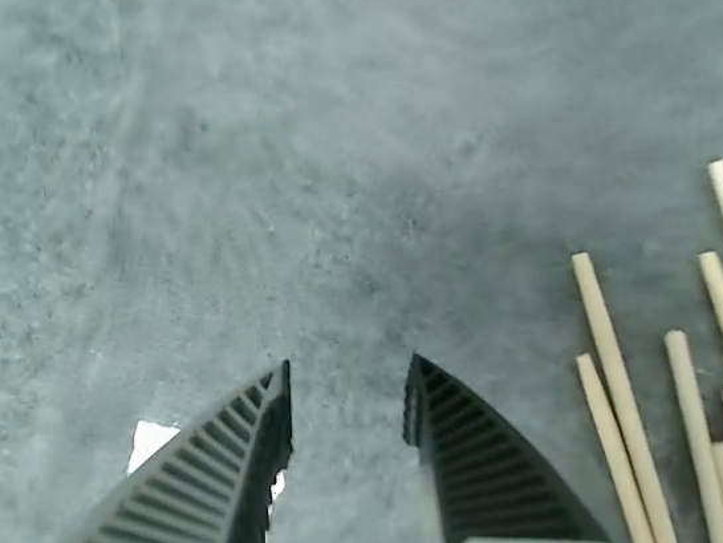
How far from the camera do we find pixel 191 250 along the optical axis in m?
0.192

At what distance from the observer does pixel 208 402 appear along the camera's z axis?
0.190 metres

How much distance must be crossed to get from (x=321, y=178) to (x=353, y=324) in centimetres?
4.8

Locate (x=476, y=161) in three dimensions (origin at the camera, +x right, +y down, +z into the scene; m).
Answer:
(0.036, -0.035, 0.191)

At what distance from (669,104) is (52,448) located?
0.734ft

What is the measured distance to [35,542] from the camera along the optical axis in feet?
0.623

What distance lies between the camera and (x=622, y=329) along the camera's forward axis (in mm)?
188

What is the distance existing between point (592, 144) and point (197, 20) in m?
0.132

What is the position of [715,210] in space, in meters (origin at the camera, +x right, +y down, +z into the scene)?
(0.108, -0.019, 0.189)

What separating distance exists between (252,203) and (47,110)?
7.5 cm

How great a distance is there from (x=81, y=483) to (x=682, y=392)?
0.622 feet

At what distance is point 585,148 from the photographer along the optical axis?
190 millimetres

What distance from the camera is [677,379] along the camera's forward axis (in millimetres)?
184

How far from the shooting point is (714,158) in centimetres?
18.9

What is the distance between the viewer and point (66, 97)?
0.195m

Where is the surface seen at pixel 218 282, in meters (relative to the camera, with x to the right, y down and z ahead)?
(-0.046, 0.003, 0.192)

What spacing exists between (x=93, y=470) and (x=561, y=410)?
150 millimetres

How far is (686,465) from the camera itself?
18.6 cm
